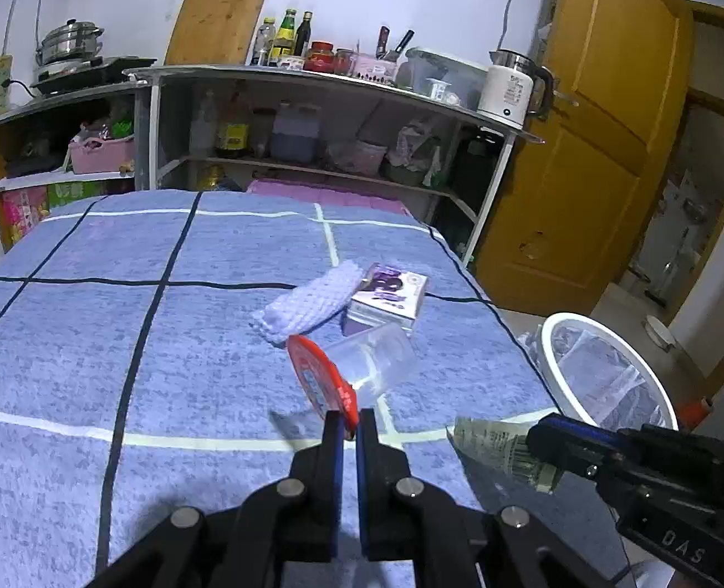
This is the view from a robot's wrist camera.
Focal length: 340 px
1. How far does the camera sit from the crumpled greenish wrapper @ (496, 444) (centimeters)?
I'd estimate 16.3 cm.
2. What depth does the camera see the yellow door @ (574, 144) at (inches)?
The depth is 39.3 in.
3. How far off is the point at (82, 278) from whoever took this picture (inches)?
About 9.5 in.
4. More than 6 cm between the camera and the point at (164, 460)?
yes
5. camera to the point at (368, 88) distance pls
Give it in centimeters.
79.1 cm from the camera.
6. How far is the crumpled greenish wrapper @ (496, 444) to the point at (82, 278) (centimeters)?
Straight line: 36.1 cm.
